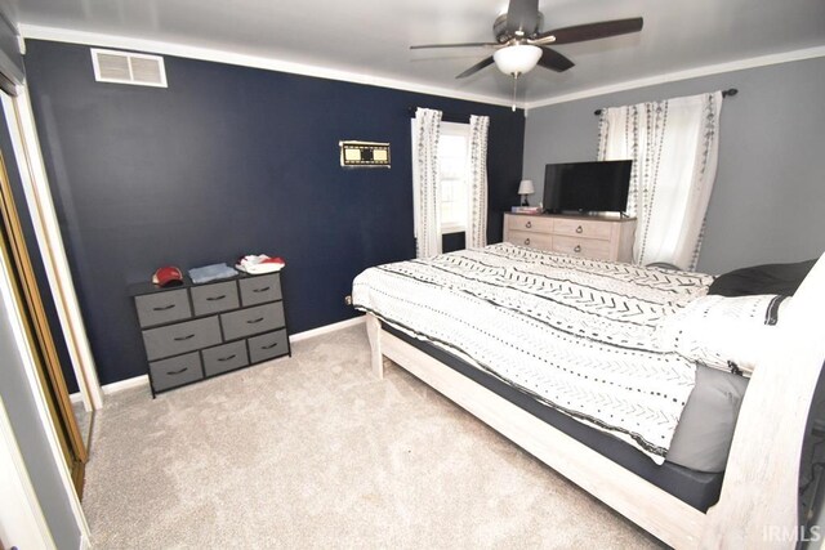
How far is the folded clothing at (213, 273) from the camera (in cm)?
261.1
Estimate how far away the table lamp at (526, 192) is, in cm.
458.2
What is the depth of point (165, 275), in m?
2.43
